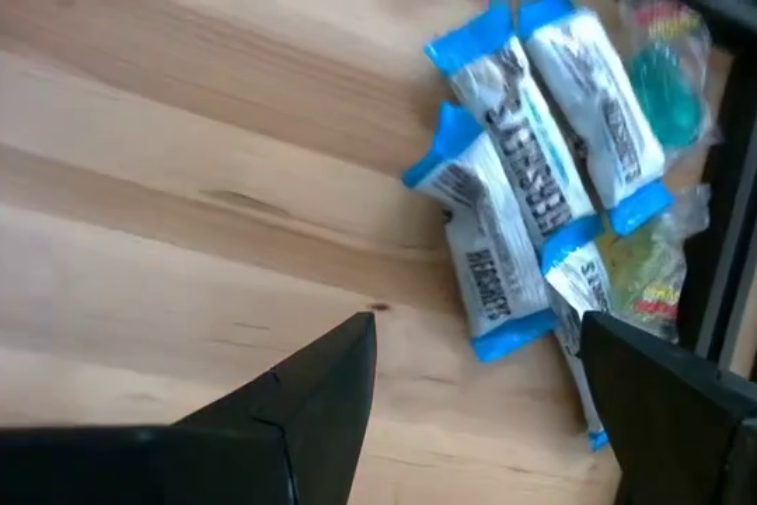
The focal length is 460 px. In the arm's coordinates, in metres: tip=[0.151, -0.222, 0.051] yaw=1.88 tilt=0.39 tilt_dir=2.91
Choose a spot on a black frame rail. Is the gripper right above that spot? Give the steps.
Black frame rail: pixel (742, 211)
Where the gripper would land: (435, 296)
Gap right in the image ≈ 0.122 m
Gap up in the image ≈ 0.033 m
Image right, in the arm's axes = (cos(yaw), sin(yaw)) = (cos(1.88), sin(1.88)) = (-0.304, 0.953)
Image up, in the arm's axes = (-sin(yaw), cos(yaw)) = (-0.953, -0.304)
Move = gap right * image right + gap up * image up = 0.122 * (-0.304, 0.953) + 0.033 * (-0.953, -0.304) = (-0.069, 0.106) m
Target = tip + move = (0.151, -0.222) + (-0.069, 0.106) = (0.082, -0.116) m
Length of the move = sqrt((-0.069)^2 + 0.106^2) = 0.126 m
Lined up (within 0.02 m)? 0.126 >= 0.02, so no
